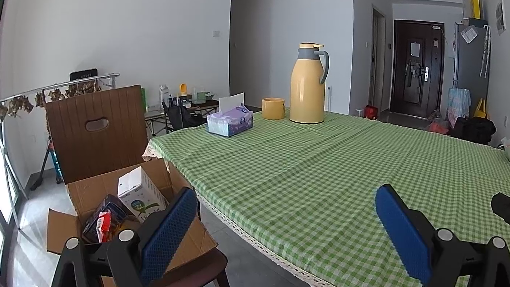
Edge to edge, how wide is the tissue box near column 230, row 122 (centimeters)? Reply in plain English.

The real-world width of the tissue box near column 230, row 122 is close to 8.0cm.

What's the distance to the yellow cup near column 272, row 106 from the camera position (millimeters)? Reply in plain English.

The yellow cup near column 272, row 106 has a depth from the camera of 914mm.

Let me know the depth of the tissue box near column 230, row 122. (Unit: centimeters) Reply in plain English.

Measured from the camera, the tissue box near column 230, row 122 is 68.8cm away.

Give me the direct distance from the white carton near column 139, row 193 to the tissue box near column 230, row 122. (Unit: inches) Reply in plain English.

Measured in 3D, the distance from the white carton near column 139, row 193 to the tissue box near column 230, row 122 is 14.3in.

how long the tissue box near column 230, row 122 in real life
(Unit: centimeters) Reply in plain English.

Tip to tip, the tissue box near column 230, row 122 measures about 16.3cm.

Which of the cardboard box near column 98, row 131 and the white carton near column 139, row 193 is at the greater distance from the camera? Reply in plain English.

Comparing the cardboard box near column 98, row 131 with the white carton near column 139, row 193, the object at greater depth is the cardboard box.

